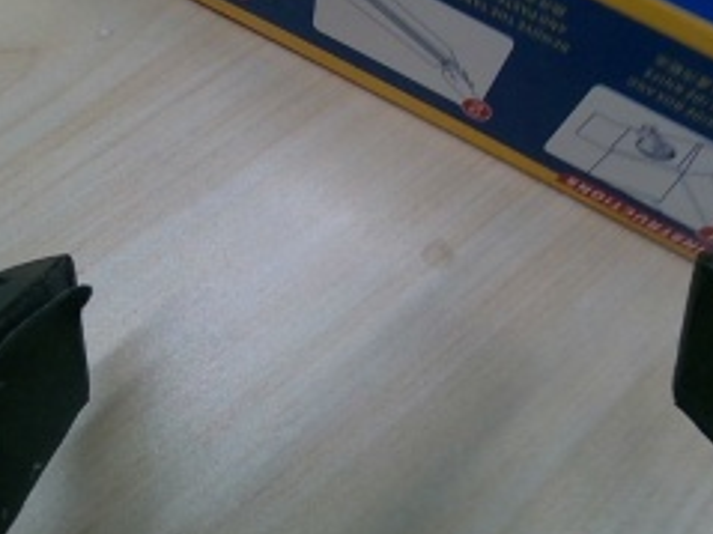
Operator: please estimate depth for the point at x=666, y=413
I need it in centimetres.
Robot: 12.8 cm
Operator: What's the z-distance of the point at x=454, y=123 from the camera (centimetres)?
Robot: 13.7 cm
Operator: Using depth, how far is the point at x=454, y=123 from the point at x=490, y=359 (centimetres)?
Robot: 4.9 cm
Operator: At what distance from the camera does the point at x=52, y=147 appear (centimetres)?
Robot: 12.5 cm
